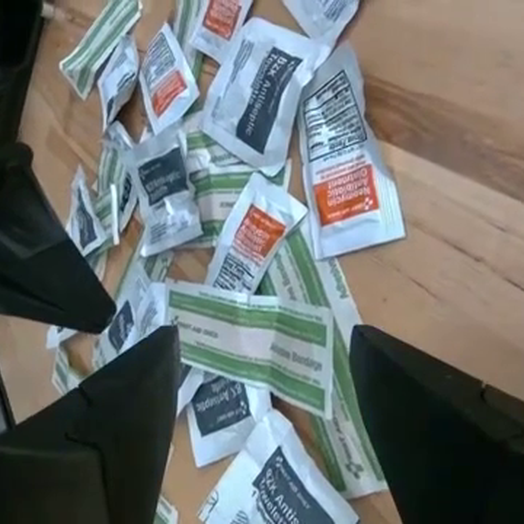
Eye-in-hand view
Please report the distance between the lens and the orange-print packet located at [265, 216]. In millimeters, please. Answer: around 176 mm
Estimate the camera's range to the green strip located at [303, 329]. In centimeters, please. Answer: around 15.8 cm
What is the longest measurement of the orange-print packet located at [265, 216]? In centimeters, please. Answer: around 4.7 cm
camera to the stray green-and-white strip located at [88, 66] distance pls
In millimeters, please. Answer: around 307 mm
